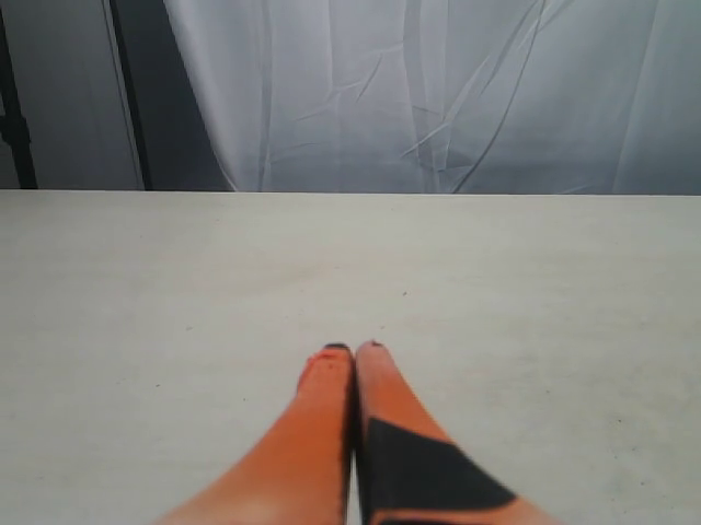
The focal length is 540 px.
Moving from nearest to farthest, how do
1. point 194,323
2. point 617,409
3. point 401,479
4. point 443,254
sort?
point 401,479
point 617,409
point 194,323
point 443,254

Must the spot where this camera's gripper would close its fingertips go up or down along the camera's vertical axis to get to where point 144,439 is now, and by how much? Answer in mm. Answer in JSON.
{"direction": "down", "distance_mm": 99}

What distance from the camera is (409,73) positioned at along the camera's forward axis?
0.734 meters

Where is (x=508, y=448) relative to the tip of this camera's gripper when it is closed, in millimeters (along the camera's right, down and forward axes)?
(101, 104, 229)

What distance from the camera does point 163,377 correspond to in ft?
1.322

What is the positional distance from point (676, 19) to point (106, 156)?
997mm

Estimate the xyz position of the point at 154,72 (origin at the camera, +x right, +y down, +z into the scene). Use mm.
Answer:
(-364, -310, 1020)

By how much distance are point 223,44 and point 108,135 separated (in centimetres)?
47.9

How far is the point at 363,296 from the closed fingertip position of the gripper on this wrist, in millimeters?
381

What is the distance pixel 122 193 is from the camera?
0.709 m

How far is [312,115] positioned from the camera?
2.496 ft

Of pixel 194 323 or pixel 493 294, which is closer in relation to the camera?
pixel 194 323

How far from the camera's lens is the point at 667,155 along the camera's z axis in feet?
2.537

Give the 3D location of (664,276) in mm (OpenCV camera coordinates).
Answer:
(310, 38, 536)

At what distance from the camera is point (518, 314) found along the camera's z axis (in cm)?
47.7

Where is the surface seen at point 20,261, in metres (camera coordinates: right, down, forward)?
(-0.334, 0.024, 0.552)

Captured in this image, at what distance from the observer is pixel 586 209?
2.204 feet

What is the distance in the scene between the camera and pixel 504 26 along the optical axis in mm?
701

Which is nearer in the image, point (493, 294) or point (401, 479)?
point (401, 479)

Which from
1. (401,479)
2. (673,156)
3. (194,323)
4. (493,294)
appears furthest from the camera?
(673,156)

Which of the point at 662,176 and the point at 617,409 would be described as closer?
the point at 617,409

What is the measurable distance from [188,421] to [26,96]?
90.8 cm

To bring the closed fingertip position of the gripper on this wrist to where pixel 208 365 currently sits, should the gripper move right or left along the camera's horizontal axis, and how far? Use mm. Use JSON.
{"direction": "left", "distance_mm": 110}

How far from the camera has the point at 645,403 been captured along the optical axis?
38.6 cm

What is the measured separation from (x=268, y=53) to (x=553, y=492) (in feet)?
1.999

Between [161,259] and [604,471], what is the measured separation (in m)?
0.433

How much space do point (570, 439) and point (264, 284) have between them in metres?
0.290
